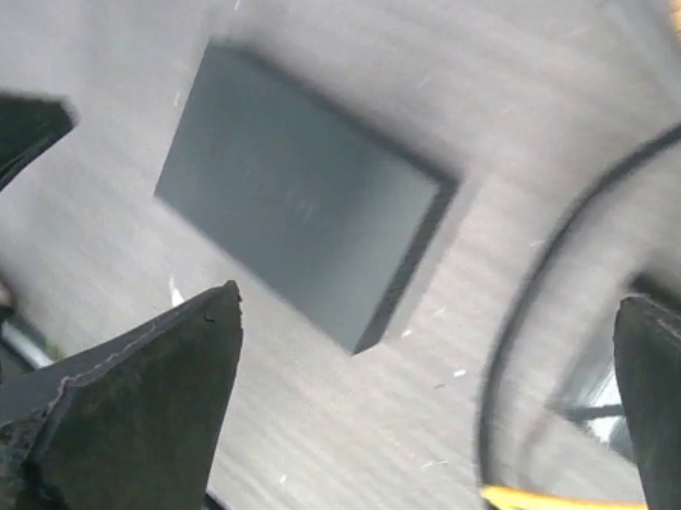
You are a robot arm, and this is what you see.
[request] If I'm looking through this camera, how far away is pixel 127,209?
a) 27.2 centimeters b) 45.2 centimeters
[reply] b
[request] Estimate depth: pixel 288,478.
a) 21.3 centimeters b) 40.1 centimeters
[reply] b
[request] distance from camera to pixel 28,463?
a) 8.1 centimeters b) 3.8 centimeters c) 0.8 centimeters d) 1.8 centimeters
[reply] a
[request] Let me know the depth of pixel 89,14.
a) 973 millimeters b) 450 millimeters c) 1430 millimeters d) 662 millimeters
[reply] b
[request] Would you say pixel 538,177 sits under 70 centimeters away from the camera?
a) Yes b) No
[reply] a
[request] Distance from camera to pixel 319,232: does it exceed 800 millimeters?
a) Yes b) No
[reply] b
